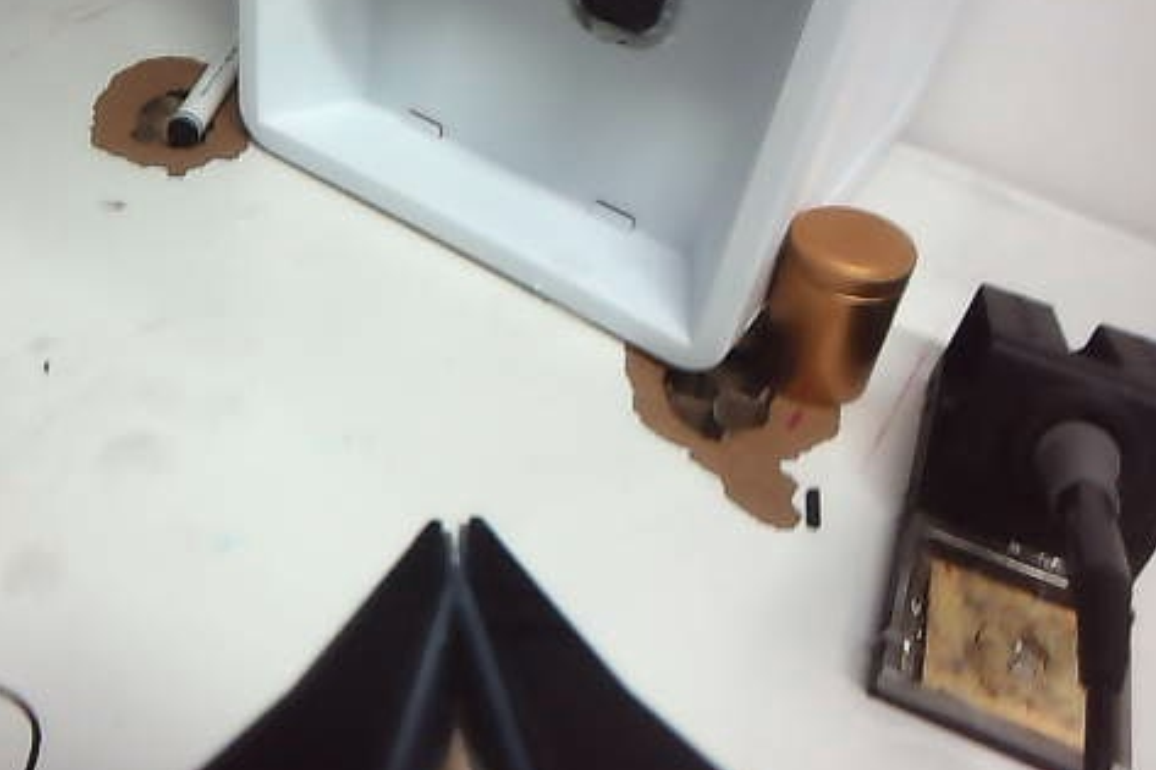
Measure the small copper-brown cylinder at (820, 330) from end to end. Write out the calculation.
Physical span ≈ 7.7 cm
Edges: (796, 400), (863, 214)
Span in pixels = sqrt((863 - 796)^2 + (400 - 214)^2) = 198 px
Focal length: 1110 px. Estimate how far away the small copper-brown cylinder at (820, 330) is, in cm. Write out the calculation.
Depth = focal length * physical span / span in pixels = 1110 * 7.7 / 198 = 43.2 cm
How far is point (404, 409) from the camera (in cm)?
41.4
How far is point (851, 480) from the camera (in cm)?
41.5
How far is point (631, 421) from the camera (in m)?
0.42
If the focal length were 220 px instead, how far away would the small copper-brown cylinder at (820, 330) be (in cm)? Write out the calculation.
Depth = focal length * physical span / span in pixels = 220 * 7.7 / 198 = 8.6 cm
